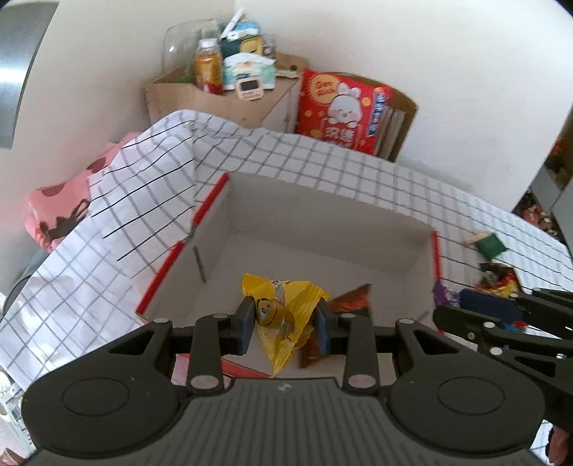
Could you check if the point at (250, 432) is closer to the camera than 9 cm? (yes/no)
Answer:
Yes.
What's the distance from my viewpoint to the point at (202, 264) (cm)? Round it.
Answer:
32 cm.
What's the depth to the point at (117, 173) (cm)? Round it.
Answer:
43 cm.
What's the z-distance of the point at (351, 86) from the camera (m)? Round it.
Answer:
0.88 m.
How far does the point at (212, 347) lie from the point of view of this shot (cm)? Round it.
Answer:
8 cm.
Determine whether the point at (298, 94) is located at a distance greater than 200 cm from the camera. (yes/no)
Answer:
No.
